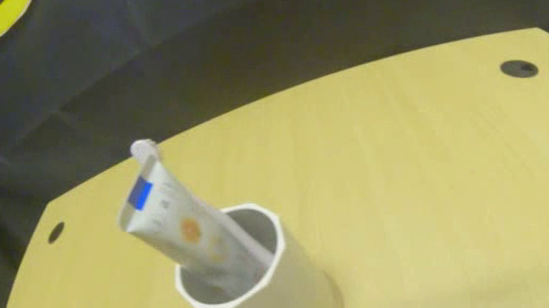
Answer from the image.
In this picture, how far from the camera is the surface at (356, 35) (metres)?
0.570m or so.
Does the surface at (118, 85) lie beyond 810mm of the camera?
No
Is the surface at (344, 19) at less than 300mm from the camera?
No
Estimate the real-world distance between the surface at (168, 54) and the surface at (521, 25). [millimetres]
roughly 635mm
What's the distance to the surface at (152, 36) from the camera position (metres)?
About 0.551m.
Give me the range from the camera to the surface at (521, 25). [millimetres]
Estimated at 513mm.
